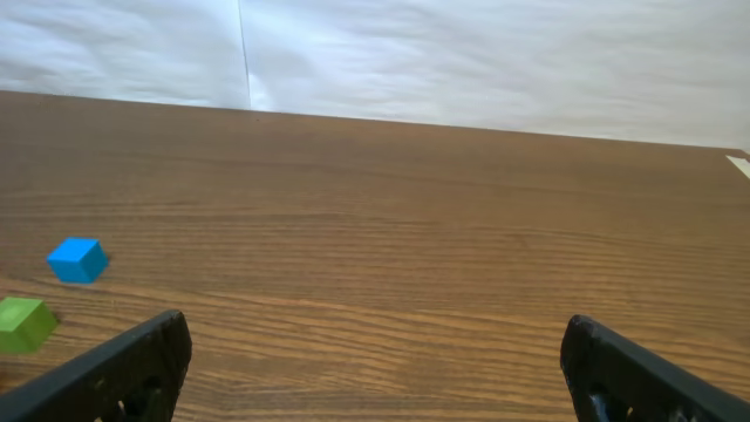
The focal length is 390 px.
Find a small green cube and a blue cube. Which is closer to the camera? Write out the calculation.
Small green cube: at (27, 318), depth: about 26.0 cm
Blue cube: at (76, 261), depth: about 30.4 cm
Compare the depths: 26.0 < 30.4
Answer: small green cube
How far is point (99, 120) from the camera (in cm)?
56.2
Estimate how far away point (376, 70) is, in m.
0.58
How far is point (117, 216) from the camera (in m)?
0.39
